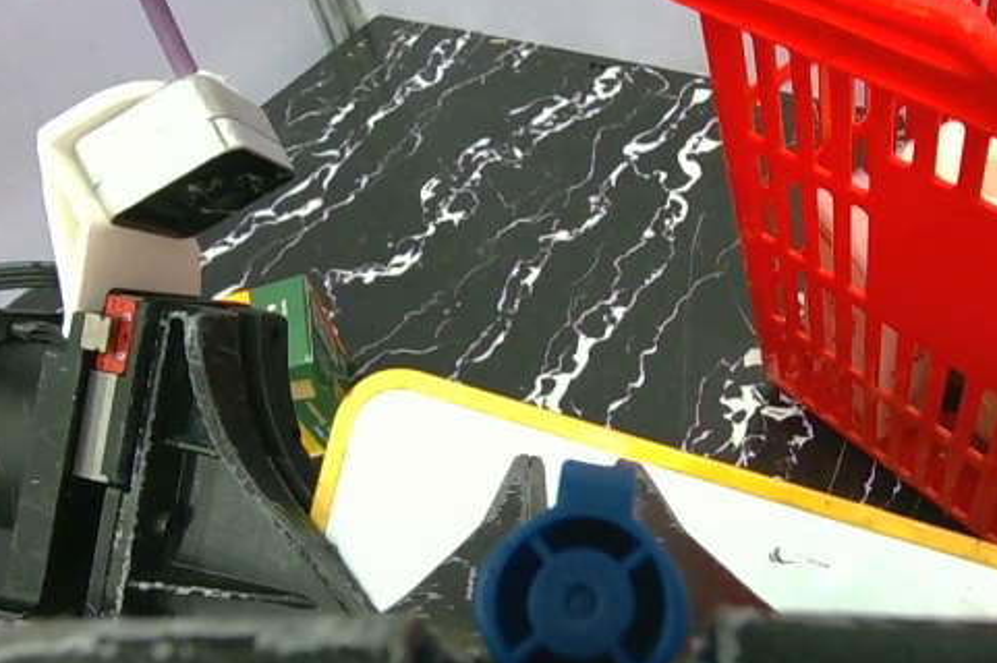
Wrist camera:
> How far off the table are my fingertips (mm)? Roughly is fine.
221 millimeters.
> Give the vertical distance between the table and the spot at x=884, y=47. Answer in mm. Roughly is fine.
233 millimeters.
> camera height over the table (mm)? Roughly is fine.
349 millimeters.
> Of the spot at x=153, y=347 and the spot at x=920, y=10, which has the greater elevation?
The spot at x=920, y=10.
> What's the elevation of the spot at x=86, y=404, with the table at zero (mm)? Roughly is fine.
200 millimeters.
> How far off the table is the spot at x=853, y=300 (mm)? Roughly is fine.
113 millimeters.
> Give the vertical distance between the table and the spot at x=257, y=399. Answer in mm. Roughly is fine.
169 millimeters.
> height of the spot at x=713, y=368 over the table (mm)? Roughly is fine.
0 millimeters.
